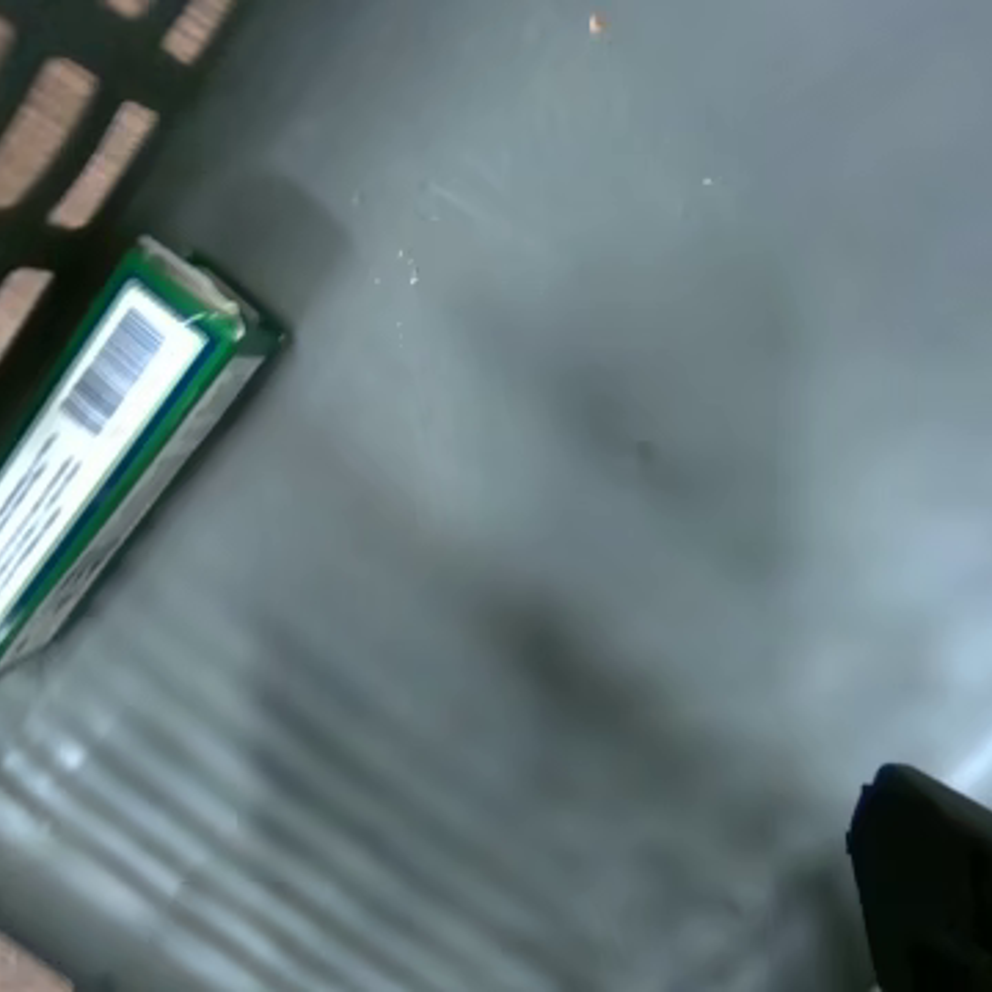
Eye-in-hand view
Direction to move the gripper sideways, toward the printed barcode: left.
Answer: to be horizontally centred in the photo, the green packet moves right.
